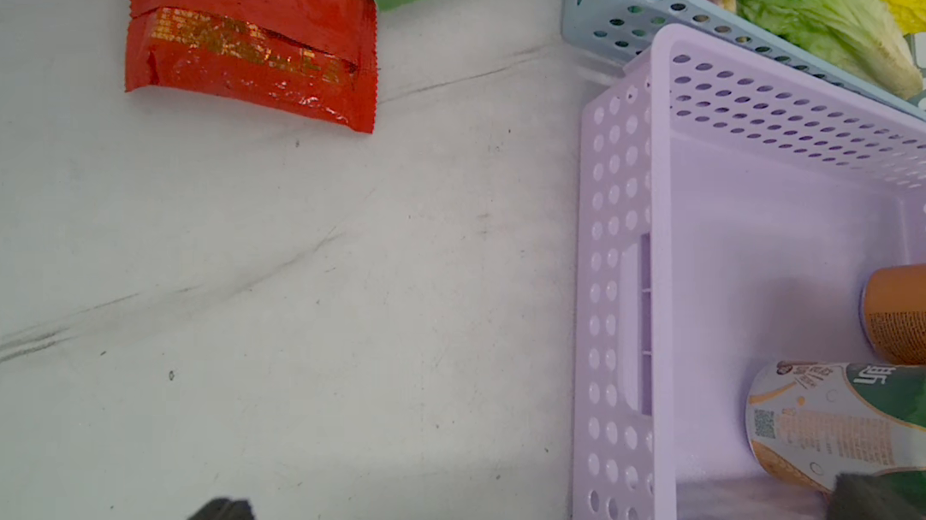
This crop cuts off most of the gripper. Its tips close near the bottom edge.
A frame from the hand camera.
With the gripper as reference, the red packet sits to the left.
To point right at the red packet, the image-frame shift for the gripper is up.
The gripper's remaining advance to be level with the red packet is 0.177 metres.
The straight-line distance between the gripper tips and the basket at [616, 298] is 0.179 metres.
